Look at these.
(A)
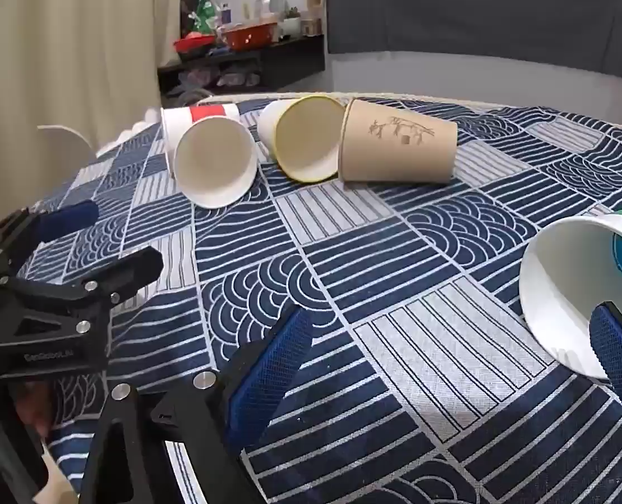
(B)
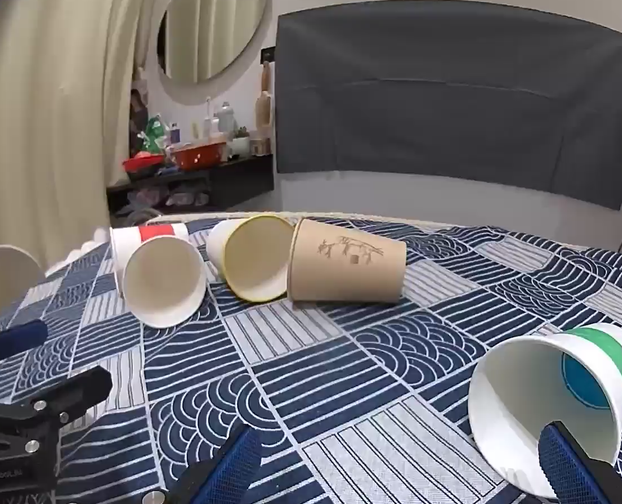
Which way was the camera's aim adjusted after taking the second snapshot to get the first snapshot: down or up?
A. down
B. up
A
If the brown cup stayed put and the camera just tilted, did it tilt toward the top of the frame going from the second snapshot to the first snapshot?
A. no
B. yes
A
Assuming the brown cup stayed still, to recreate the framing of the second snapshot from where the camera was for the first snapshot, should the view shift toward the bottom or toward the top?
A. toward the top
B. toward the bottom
A
